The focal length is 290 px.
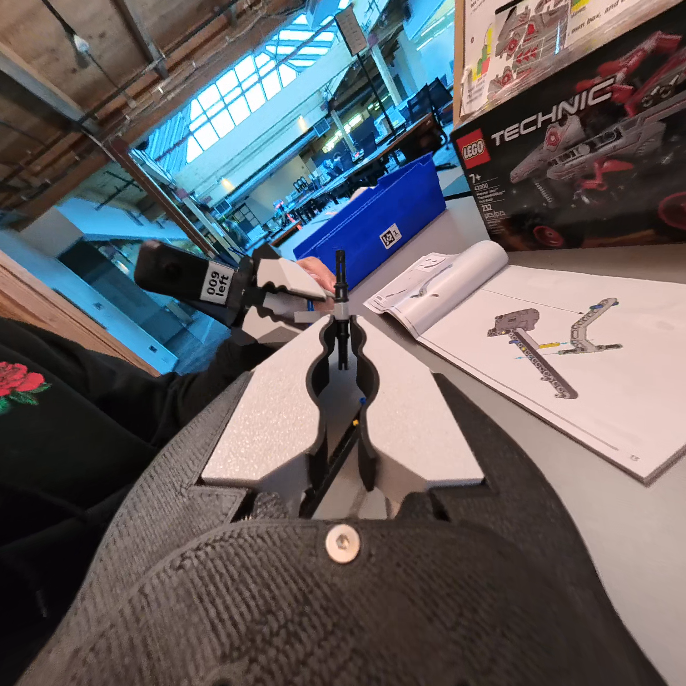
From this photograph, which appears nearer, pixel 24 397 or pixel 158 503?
pixel 158 503

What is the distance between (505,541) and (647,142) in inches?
10.55

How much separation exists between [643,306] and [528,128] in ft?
0.527

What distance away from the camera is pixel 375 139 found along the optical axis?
4830 mm

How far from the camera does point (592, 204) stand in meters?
0.233

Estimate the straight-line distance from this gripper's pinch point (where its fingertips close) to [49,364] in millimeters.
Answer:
346

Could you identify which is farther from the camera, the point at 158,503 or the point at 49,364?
the point at 49,364

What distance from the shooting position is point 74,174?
4129 millimetres

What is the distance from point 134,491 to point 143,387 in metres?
0.395

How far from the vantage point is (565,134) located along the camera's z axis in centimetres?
21.4

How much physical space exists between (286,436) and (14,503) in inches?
10.94

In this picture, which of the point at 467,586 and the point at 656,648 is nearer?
the point at 467,586

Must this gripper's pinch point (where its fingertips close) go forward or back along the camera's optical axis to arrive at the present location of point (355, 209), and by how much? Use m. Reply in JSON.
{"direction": "forward", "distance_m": 0.545}

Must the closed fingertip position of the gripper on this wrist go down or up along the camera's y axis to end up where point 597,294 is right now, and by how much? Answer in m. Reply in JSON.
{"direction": "up", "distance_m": 0.022}

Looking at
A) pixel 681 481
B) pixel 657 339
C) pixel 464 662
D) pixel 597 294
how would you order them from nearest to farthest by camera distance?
pixel 464 662 < pixel 681 481 < pixel 657 339 < pixel 597 294

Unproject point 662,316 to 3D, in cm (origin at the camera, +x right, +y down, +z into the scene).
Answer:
(19.7, -1.6, 17.7)

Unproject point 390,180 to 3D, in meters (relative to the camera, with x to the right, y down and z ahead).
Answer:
(0.111, -0.375, 0.667)

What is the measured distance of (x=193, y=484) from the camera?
0.205 feet

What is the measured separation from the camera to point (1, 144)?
3.476 m

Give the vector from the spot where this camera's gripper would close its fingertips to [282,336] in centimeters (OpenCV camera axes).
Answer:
(-4.4, 0.9, 5.7)

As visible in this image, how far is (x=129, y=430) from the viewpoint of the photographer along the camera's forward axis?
0.351m

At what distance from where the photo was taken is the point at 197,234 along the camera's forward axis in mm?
4849

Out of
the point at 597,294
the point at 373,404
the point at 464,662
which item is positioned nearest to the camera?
the point at 464,662

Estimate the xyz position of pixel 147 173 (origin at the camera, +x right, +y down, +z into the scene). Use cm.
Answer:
(-308.5, -266.3, 453.1)

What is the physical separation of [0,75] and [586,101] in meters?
5.142

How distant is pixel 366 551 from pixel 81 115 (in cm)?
569.0

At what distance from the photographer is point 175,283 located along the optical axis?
261 millimetres
